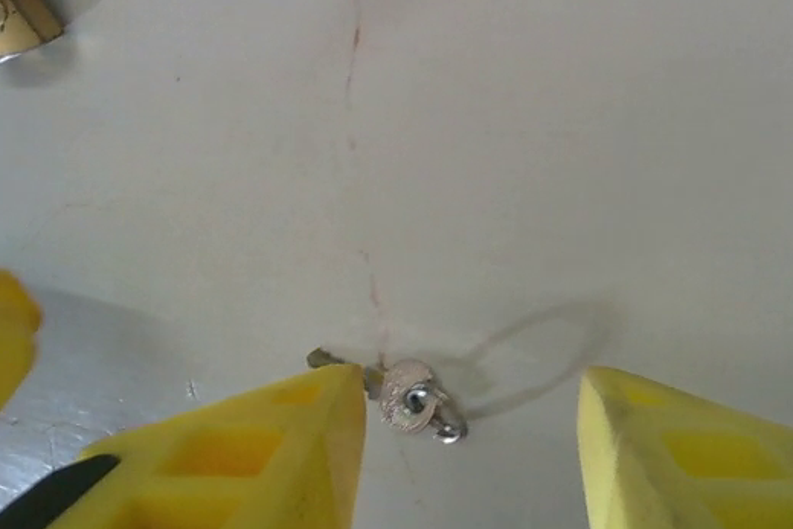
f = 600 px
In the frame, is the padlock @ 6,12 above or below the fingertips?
Above.

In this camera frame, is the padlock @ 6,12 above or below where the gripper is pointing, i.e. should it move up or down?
Up.

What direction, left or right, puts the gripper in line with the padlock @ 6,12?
Left.

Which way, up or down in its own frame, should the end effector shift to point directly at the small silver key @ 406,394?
Down.

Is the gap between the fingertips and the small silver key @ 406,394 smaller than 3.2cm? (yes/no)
No.

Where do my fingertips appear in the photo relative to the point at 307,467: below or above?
Above.

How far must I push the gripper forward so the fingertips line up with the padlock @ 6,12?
7.8cm.

